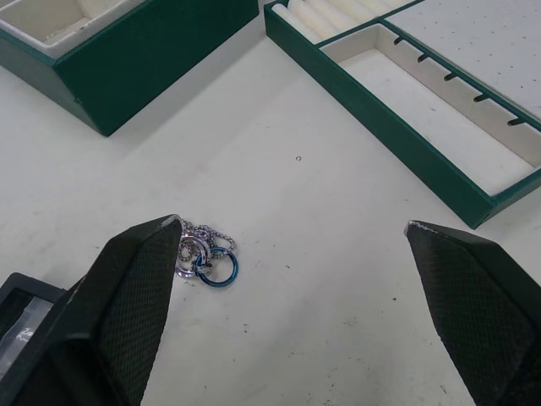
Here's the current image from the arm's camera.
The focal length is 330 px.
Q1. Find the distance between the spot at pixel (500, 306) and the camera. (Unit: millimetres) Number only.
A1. 64

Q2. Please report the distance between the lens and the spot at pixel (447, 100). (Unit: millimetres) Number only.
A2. 206

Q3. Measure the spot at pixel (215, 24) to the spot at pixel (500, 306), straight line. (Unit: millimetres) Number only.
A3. 254

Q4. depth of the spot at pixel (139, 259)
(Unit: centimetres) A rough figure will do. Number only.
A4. 7

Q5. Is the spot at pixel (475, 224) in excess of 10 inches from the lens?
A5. no

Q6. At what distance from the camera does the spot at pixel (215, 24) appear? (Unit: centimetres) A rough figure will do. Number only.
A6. 25

